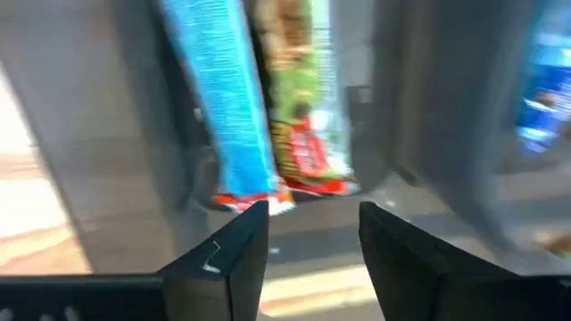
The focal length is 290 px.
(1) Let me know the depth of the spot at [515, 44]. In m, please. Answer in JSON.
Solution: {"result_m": 0.150}
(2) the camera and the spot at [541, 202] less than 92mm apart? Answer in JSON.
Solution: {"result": false}
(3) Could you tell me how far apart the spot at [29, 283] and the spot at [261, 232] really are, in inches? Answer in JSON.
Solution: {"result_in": 2.3}
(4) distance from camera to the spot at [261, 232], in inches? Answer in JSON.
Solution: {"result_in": 3.4}
